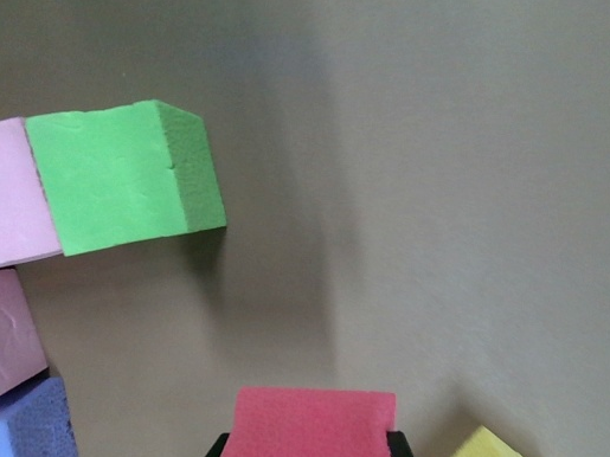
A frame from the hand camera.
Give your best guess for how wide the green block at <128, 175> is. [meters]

0.057 m

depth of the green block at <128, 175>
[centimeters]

Looks like 19.9 cm.

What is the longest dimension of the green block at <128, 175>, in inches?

Best guess, 3.2 in.

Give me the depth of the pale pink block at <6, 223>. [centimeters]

Around 20.4 cm.

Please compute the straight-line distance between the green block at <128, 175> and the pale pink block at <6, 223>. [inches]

2.4 in

